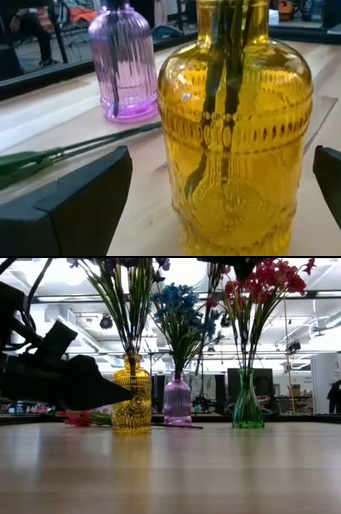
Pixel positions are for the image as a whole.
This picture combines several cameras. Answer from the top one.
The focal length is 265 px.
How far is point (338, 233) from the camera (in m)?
0.14
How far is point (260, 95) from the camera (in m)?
0.09
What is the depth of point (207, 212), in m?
0.11
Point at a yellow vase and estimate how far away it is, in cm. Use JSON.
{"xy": [236, 109], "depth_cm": 9.1}
